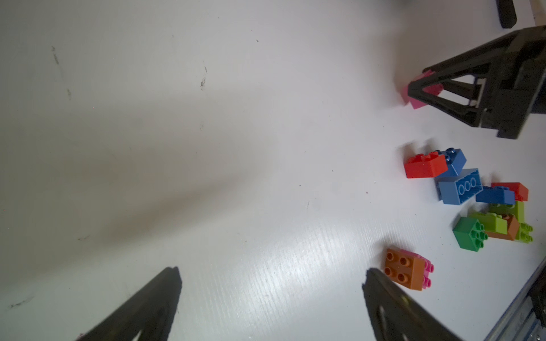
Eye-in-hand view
Should someone who says the orange square lego brick at 404,266 appears left of the gripper in the wrist camera view be corrected? Format: JSON -> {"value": "yes"}
The orange square lego brick at 404,266 lands on which side, left or right, if the image is flipped side-to-side? Format: JSON -> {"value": "left"}
Could the gripper sweep through the whole left half of the photo and hit the small red lego brick at 423,166? Format: JSON -> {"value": "no"}
